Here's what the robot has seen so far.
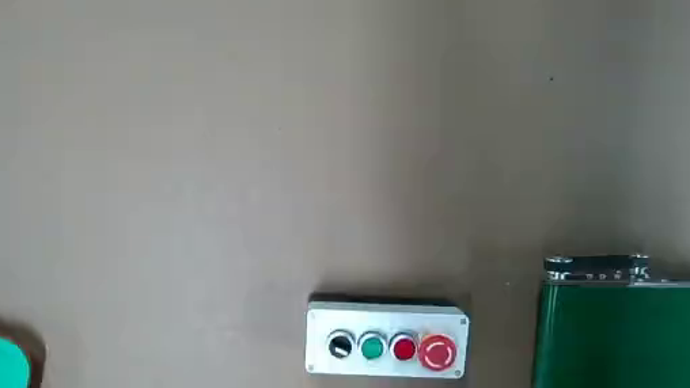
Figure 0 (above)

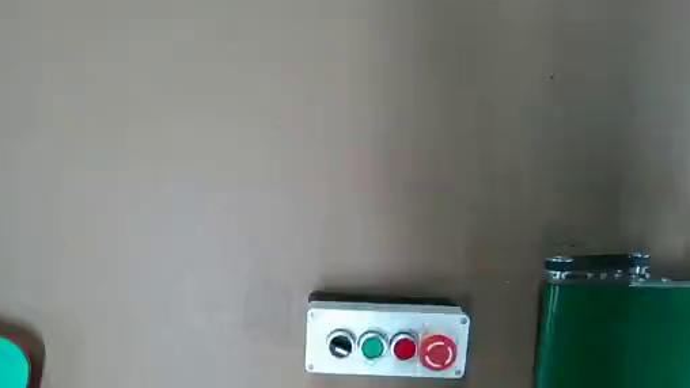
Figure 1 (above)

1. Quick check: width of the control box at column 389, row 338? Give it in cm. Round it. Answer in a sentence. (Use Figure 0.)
The real-world width of the control box at column 389, row 338 is close to 8 cm.
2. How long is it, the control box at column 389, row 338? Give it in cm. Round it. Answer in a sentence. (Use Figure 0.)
Along its longest axis, the control box at column 389, row 338 measures 17 cm.
